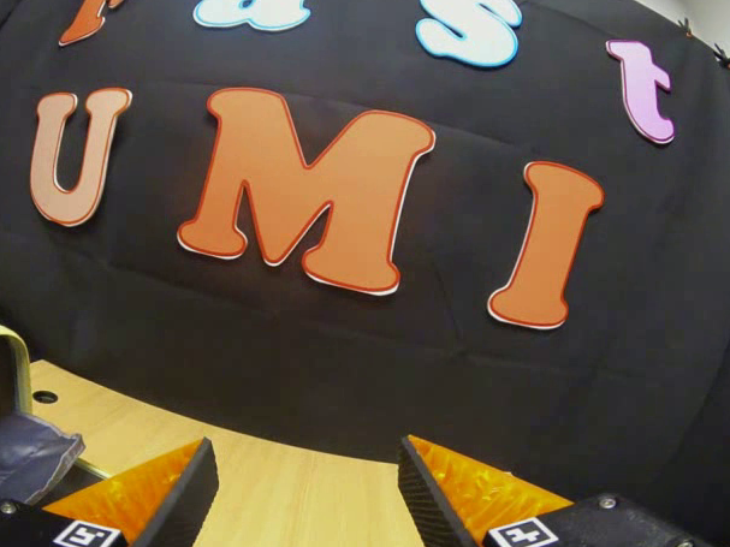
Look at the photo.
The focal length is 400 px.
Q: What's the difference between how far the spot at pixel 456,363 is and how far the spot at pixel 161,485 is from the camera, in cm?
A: 53.8
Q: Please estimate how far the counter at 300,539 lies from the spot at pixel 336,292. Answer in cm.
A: 43.8
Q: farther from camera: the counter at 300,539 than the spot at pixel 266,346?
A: No
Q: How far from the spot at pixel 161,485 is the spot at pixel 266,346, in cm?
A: 54.5
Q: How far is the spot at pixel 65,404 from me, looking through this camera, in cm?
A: 53.3
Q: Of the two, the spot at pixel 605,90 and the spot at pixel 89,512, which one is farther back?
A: spot at pixel 605,90
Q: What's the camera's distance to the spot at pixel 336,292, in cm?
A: 60.3
